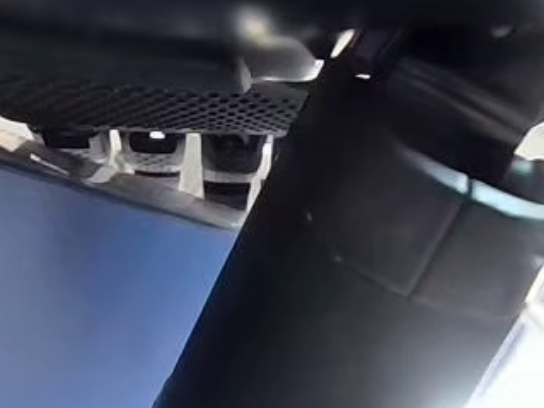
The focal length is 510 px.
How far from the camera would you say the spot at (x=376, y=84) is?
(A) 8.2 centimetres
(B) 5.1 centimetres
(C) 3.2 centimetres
B
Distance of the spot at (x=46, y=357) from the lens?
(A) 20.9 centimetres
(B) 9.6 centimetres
B
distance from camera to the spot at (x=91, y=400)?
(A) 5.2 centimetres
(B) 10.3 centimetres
B
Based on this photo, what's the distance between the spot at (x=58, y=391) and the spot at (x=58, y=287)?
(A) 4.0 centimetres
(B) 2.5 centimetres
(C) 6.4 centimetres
B
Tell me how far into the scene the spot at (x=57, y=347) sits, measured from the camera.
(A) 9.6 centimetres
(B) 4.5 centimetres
A
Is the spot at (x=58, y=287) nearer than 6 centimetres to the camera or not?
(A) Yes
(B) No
B
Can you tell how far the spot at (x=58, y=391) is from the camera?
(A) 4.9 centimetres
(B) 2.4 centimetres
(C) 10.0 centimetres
C
